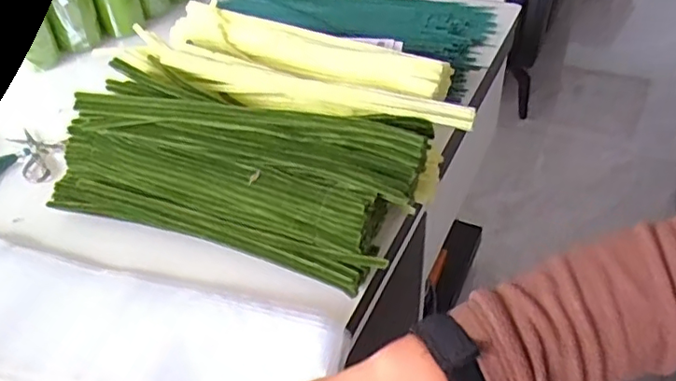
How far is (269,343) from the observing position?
1.372 feet

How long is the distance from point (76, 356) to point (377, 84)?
0.352 m

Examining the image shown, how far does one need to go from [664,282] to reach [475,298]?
0.319 feet

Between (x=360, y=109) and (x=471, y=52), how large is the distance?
302 millimetres

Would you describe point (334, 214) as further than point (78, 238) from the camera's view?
No

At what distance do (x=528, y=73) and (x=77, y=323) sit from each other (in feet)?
4.530

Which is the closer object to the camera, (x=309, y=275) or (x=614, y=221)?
(x=309, y=275)

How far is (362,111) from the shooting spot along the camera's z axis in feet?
1.721

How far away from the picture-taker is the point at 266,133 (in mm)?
488

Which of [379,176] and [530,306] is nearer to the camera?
[530,306]

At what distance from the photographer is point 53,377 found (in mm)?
410

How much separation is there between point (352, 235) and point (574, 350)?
7.57 inches

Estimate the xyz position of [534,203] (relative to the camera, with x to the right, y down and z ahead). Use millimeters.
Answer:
(441, 28, 1325)

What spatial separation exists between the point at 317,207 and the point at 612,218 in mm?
1076

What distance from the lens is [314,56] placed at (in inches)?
23.67

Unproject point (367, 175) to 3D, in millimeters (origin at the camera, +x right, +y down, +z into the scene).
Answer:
(23, -12, 465)

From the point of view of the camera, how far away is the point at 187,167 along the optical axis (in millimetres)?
514

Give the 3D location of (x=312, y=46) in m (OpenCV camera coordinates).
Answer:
(-0.026, -0.149, 0.607)

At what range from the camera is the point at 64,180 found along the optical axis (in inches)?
21.70

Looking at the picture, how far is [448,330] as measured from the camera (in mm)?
317

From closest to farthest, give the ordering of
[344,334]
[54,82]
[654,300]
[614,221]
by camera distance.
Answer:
[654,300], [344,334], [54,82], [614,221]

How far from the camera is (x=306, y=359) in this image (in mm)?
410

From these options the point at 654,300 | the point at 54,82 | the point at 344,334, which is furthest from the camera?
the point at 54,82
